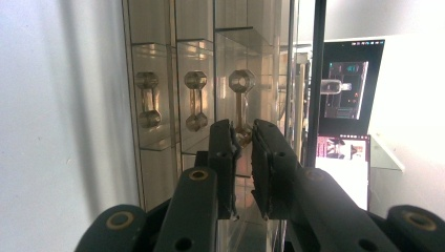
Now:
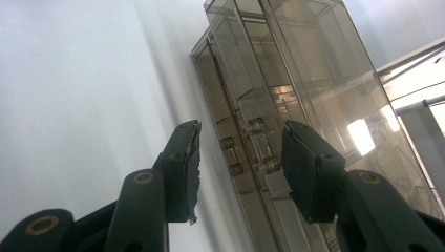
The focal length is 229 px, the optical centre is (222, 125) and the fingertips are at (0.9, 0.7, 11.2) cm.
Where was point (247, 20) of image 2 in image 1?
out of view
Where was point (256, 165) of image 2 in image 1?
[183, 120]
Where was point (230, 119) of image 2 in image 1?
[162, 48]
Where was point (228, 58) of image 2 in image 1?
out of view
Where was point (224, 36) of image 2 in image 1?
out of view
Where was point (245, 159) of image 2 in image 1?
[166, 106]
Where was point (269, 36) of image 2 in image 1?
out of view
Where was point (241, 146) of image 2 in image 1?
[167, 90]
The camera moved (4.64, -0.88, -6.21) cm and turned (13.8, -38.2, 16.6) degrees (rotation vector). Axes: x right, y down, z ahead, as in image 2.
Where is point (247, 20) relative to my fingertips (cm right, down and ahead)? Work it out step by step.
Same point in image 1: out of view, so can't triangulate
Depth by eye ≈ 16.7 cm
Right of the camera = (x − centre x) × depth / focal length = (247 − 222) × 16.7 / 229 = 1.8 cm
Down from the camera = (y − centre y) × depth / focal length = (20 − 125) × 16.7 / 229 = -7.7 cm
Offset = (right, down, depth) − fingertips = (1.8, -7.7, 16.7) − (0.9, 0.7, 11.2) = (0.9, -8.4, 5.5) cm
If I closed now, would that point be between the fingertips? no
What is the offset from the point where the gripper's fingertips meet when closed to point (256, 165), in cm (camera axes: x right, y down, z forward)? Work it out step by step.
Same point in image 1: (183, 120)
Lens distortion: small
Without the rotation = (183, 120) rotated by (-13.8, 38.2, -16.6) degrees = (356, 168)
Disparity in x = 356 − 256 = 100 px
Pixels from centre = 356 − 222 = 134 px
Depth = (focal length × move right − pixels from centre × move ahead) / disparity = (229 × 4.64 − 134 × (-6.21)) / 100 = (1062.56 − (-832.14)) / 100 = 1894.7 / 100 = 18.9 cm
Right of the camera = (x − centre x) × depth / focal length = (256 − 222) × 18.9 / 229 = 2.8 cm
Down from the camera = (y − centre y) × depth / focal length = (165 − 125) × 18.9 / 229 = 3.3 cm
Offset = (right, down, depth) − fingertips = (2.8, 3.3, 18.9) − (0.9, 0.7, 11.2) = (1.9, 2.6, 7.7) cm
If I closed now, would that point be between the fingertips? no
